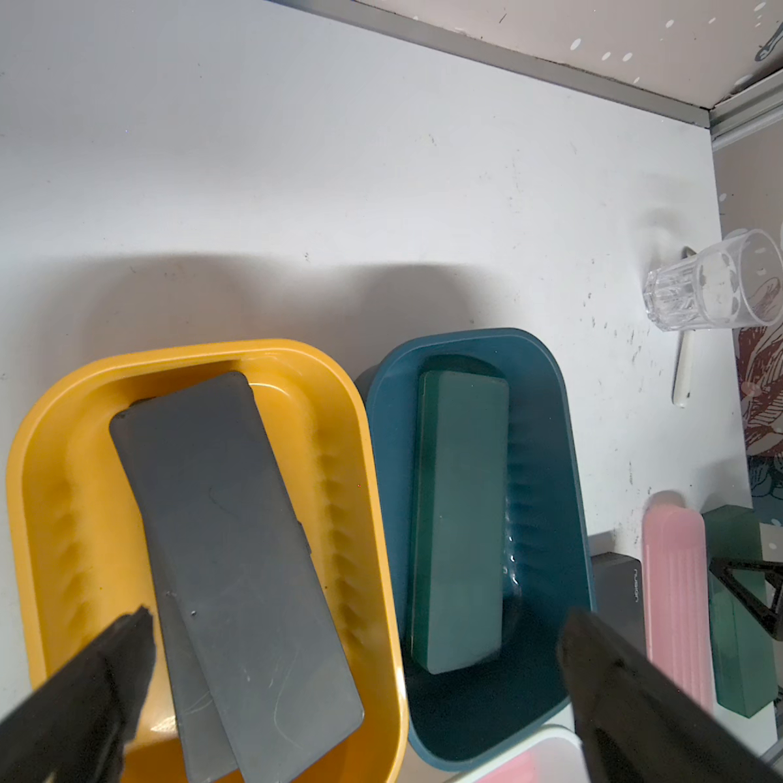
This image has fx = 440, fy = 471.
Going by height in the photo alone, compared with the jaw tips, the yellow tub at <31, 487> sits higher.
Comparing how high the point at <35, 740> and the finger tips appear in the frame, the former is lower.
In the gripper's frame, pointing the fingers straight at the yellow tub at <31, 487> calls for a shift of 13.9 cm to the left and 3.4 cm down.
